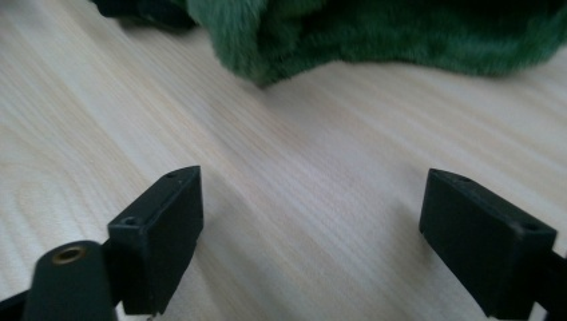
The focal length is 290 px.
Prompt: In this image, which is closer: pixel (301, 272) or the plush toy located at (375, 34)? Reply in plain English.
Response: Between pixel (301, 272) and the plush toy located at (375, 34), the lens is nearest to pixel (301, 272).

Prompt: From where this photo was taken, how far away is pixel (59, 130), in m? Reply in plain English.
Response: Along the camera's viewing axis, pixel (59, 130) is 0.124 meters out.

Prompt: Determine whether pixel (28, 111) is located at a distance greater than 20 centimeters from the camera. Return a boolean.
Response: false

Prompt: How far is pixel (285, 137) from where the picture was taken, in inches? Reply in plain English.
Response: Pixel (285, 137) appears at a camera distance of 4.8 inches.

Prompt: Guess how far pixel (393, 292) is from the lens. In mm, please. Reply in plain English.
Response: Measured from the camera, pixel (393, 292) is 96 millimeters away.

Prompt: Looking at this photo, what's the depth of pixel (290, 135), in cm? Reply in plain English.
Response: Pixel (290, 135) sits 12.3 centimeters from the camera.

